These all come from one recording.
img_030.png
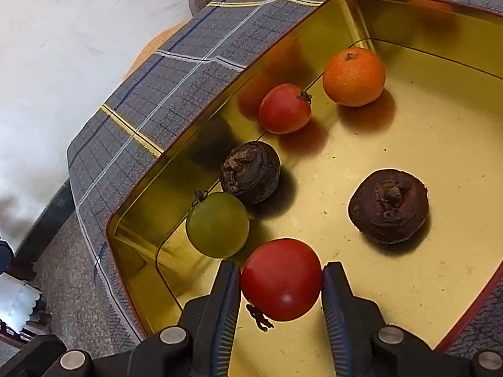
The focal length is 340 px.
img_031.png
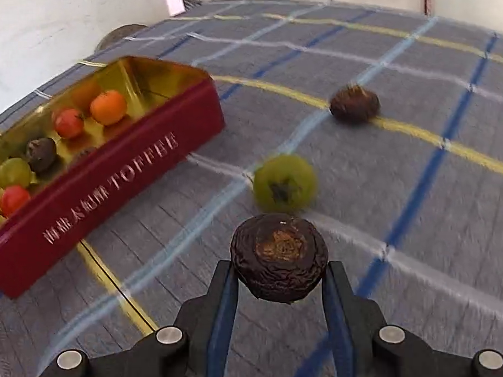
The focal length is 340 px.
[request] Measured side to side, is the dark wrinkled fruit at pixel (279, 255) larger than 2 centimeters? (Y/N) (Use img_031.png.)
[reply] Y
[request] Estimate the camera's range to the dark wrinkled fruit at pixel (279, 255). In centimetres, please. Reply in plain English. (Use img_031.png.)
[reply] The dark wrinkled fruit at pixel (279, 255) has a depth from the camera of 11 centimeters.
